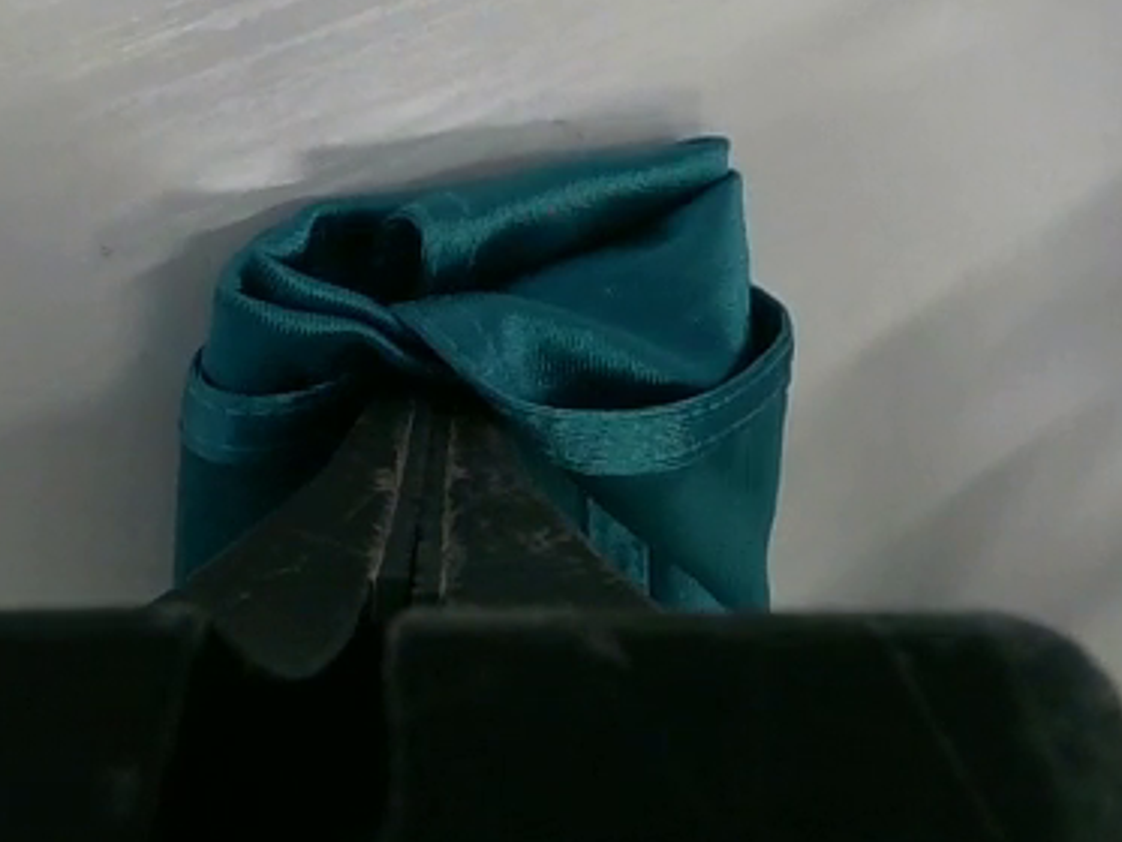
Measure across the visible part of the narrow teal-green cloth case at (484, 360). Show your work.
Real size ≈ 7.1 cm
Edge pixels: (207, 345), (789, 378)
Size in pixels = √((789 − 207)² + (378 − 345)²) = 583 px
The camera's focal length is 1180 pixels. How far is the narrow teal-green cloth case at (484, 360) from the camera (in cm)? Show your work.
Depth = focal length × real size ÷ size in pixels = 1180 × 7.1 ÷ 583 = 14.4 cm
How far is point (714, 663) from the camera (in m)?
0.033
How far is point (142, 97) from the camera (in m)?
0.130
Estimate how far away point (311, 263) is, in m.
0.136
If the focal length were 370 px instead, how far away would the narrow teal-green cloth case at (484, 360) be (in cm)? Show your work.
Depth = focal length × real size ÷ size in pixels = 370 × 7.1 ÷ 583 = 4.5 cm
